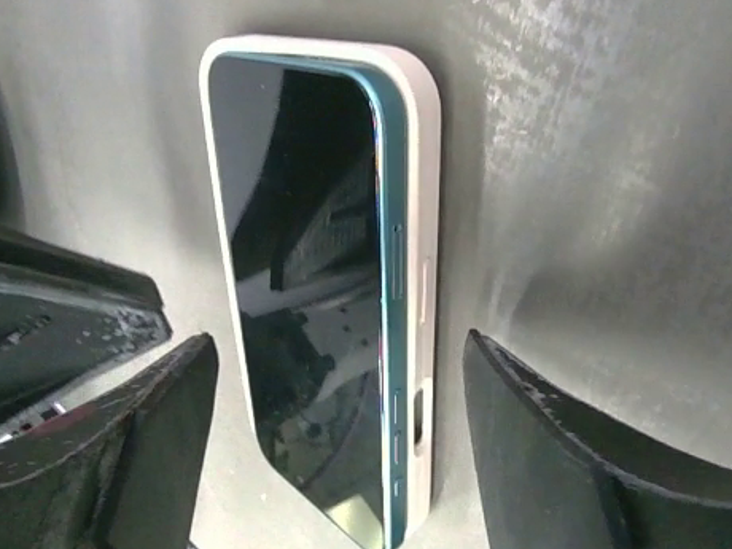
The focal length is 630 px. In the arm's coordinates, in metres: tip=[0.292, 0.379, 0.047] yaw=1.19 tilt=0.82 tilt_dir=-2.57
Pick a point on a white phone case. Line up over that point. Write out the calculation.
White phone case: at (420, 194)
Going straight down, the gripper lands at: (373, 327)
Error right in the image ≈ 0.006 m
Error up in the image ≈ 0.035 m
Image right, in the arm's axes = (cos(yaw), sin(yaw)) = (cos(1.19), sin(1.19)) = (0.372, 0.928)
Image up, in the arm's axes = (-sin(yaw), cos(yaw)) = (-0.928, 0.372)
Move = error right · image right + error up · image up = 0.006 · (0.372, 0.928) + 0.035 · (-0.928, 0.372) = (-0.030, 0.019) m
New position = tip + move = (0.292, 0.379) + (-0.030, 0.019) = (0.262, 0.398) m
Length of the move = √((-0.030)² + 0.019²) = 0.036 m
Lined up already (within 0.02 m)? 0.036 ≥ 0.02, so no
